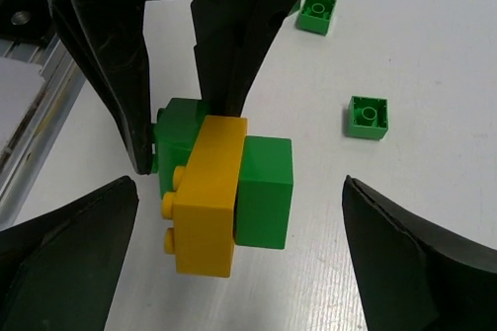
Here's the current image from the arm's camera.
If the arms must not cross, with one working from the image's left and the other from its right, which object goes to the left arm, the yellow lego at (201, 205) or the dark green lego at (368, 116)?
the yellow lego
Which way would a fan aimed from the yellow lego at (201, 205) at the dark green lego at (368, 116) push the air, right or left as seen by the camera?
right
